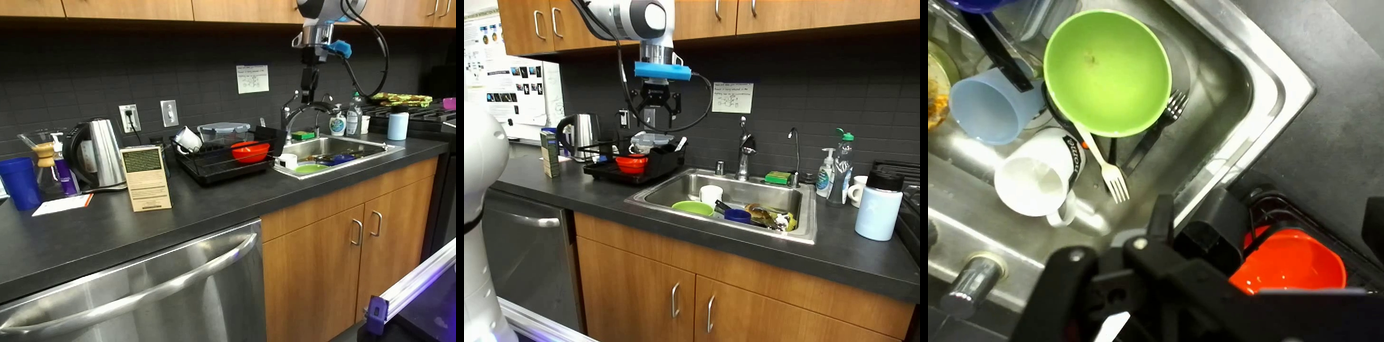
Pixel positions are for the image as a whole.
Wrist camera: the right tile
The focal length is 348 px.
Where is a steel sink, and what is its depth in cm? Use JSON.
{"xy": [1288, 84], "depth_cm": 36.0}
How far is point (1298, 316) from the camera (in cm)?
8.5
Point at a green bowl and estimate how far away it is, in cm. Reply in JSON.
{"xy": [1107, 73], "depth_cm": 44.5}
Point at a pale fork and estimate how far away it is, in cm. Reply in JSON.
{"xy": [1111, 174], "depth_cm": 53.9}
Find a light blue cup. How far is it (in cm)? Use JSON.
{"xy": [991, 106], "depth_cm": 45.1}
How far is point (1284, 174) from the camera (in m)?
0.411
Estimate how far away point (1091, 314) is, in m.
0.105
